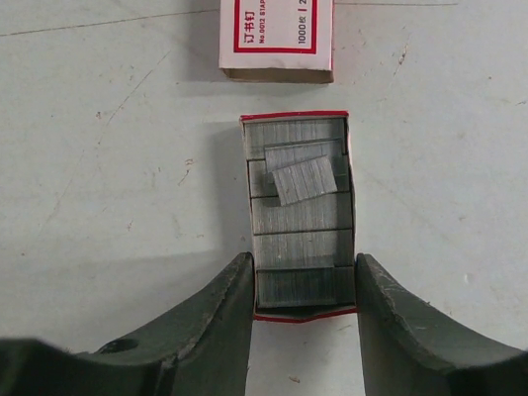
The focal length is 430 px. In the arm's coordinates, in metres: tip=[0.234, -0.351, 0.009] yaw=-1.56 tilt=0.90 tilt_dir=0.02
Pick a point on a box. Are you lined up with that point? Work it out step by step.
Box: at (277, 4)
Spot straight below the gripper: (305, 262)
Gap right in the picture ≈ -0.008 m
Gap up in the picture ≈ 0.085 m
Picture right, in the arm's axes = (cos(yaw), sin(yaw)) = (cos(-1.56), sin(-1.56)) = (0.011, -1.000)
Picture up, in the arm's axes = (-sin(yaw), cos(yaw)) = (1.000, 0.011)
Move = gap right × picture right + gap up × picture up = -0.008 × (0.011, -1.000) + 0.085 × (1.000, 0.011) = (0.085, 0.009) m
Goal = tip + move = (0.234, -0.351) + (0.085, 0.009) = (0.319, -0.342) m
Length of the move = √(0.085² + 0.009²) = 0.085 m
Lined up (within 0.02 m)? 0.085 ≥ 0.02, so no
